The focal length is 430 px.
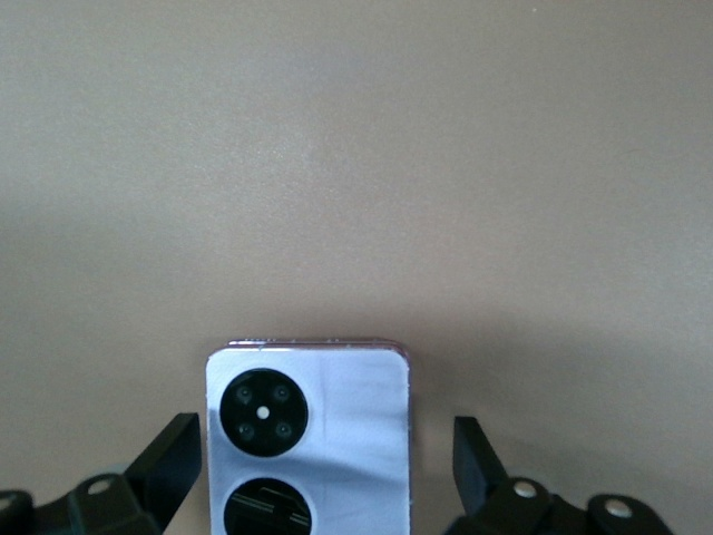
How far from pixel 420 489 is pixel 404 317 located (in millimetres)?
69

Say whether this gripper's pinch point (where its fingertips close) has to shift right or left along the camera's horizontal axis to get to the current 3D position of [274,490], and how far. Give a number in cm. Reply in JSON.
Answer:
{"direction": "left", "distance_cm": 2.0}

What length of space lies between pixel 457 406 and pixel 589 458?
55 mm

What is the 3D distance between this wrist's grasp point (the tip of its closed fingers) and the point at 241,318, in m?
0.06

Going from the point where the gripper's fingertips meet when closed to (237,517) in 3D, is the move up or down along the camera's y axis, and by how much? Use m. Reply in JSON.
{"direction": "down", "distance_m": 0.031}

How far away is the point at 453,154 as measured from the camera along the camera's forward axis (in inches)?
6.51

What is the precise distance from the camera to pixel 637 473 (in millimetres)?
164

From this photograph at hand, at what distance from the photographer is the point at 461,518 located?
89 millimetres

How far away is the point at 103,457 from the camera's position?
17.6 centimetres

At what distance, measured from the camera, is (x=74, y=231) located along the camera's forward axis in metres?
0.17

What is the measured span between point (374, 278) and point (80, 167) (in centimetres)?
12.8

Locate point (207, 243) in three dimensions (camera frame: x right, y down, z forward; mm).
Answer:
(-60, -10, 171)

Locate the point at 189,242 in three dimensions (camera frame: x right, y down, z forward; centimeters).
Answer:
(-6.8, -1.1, 17.2)

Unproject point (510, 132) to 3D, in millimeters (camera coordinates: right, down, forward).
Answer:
(58, -52, 164)

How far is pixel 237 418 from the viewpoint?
0.511ft

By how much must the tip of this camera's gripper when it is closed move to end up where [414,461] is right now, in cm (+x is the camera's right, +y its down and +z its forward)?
(3.3, 1.7, 0.6)

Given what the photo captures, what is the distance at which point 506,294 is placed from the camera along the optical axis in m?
0.17

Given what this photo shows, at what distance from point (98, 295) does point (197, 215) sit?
5.3 cm

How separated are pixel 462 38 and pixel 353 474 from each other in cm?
16.9

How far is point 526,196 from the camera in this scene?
0.539ft

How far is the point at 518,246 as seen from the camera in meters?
0.17
